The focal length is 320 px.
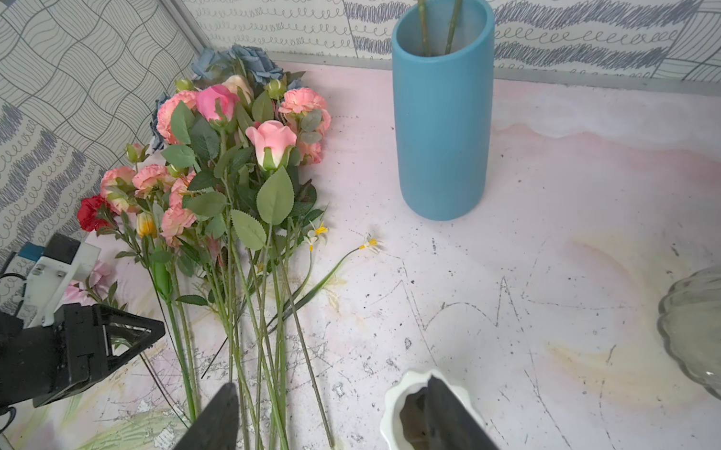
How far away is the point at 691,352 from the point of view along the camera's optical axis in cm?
30.3

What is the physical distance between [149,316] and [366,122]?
1.384 ft

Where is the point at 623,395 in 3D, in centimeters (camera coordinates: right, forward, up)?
(22.7, 31.0, -13.8)

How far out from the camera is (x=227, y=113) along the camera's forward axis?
0.406 m

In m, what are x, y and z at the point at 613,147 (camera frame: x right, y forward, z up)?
(0.288, 0.400, 0.084)

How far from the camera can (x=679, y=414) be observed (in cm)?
29.9

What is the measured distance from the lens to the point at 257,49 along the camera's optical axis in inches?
19.19

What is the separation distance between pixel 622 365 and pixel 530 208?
0.159 meters

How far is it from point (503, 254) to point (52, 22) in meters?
0.741

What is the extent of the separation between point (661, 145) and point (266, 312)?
19.32 inches

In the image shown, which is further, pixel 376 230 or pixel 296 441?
pixel 376 230

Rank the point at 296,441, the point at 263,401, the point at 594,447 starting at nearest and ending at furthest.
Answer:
the point at 594,447
the point at 296,441
the point at 263,401

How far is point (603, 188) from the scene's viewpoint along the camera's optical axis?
0.385 m

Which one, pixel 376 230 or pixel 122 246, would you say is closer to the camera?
pixel 376 230

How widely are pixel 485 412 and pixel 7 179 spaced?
2.404 feet

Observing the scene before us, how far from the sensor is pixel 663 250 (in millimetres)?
349

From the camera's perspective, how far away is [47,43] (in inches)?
18.09

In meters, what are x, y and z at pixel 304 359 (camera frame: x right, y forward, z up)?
(-0.067, 0.376, -0.147)

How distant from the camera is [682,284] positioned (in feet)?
1.060

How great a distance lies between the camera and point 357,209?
0.441 m

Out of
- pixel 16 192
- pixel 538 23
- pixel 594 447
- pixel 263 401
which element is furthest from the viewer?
pixel 16 192

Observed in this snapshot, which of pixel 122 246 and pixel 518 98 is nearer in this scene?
pixel 518 98

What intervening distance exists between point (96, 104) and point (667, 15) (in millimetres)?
840
